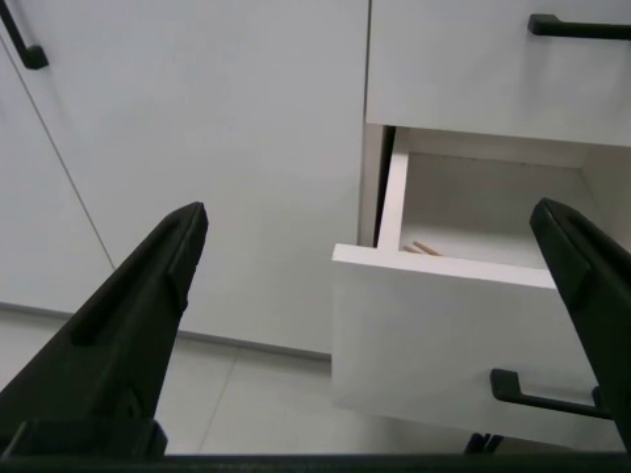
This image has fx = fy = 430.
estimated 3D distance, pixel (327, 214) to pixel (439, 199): 186mm
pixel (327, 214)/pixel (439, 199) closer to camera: pixel (327, 214)
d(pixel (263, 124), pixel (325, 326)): 323mm
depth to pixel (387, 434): 669mm
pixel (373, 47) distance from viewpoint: 381mm
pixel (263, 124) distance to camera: 453mm
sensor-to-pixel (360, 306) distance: 327mm
